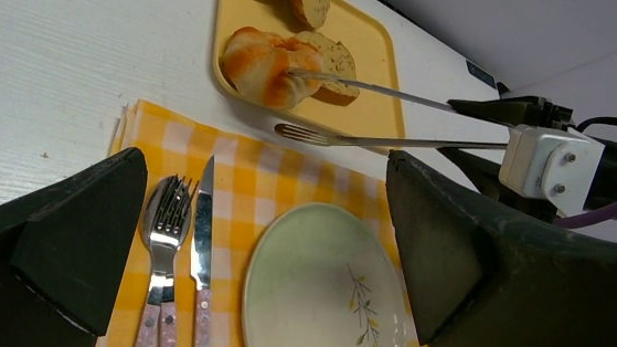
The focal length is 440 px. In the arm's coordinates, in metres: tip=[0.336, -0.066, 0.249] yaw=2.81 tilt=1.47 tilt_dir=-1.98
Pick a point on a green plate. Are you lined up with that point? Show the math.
Green plate: pixel (321, 293)
Spot straight below the gripper: (69, 268)
Offset right in the image ~ 0.236 m
Offset up in the image ~ 0.007 m (measured parallel to the ground, though from here the point appears below the landing spot)
Image right, in the arm's axes = (cos(yaw), sin(yaw)) = (cos(2.81), sin(2.81)) = (-0.946, 0.326)
Image up, in the arm's axes = (-sin(yaw), cos(yaw)) = (-0.326, -0.946)
Move = offset right * image right + offset up * image up = 0.236 * (-0.946, 0.326) + 0.007 * (-0.326, -0.946) = (-0.226, 0.070) m
Goal = tip + move = (0.336, -0.066) + (-0.226, 0.070) = (0.110, 0.004) m
Distance to move = sqrt((-0.226)**2 + 0.070**2) = 0.237 m
Lined up (within 0.02 m)? 0.237 >= 0.02, so no
